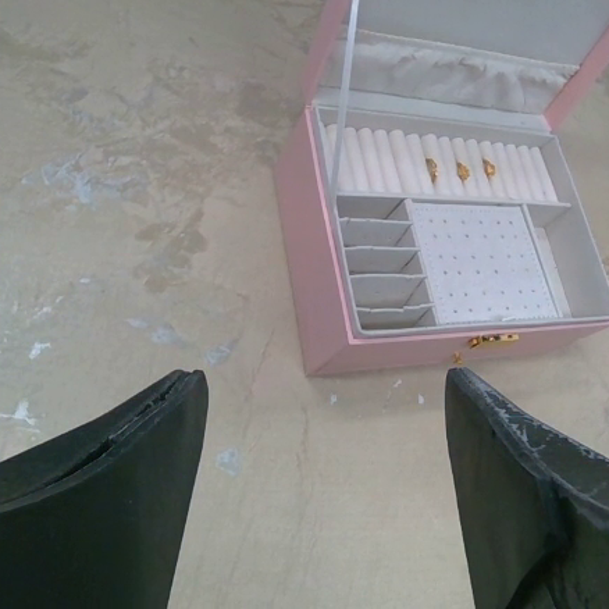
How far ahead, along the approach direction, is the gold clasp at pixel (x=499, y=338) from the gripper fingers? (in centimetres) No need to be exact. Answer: Approx. 17 centimetres
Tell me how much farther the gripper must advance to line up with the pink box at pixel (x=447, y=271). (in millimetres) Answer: Approx. 201 millimetres
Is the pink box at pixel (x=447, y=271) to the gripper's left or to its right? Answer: Right
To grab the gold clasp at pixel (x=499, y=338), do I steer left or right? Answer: Right
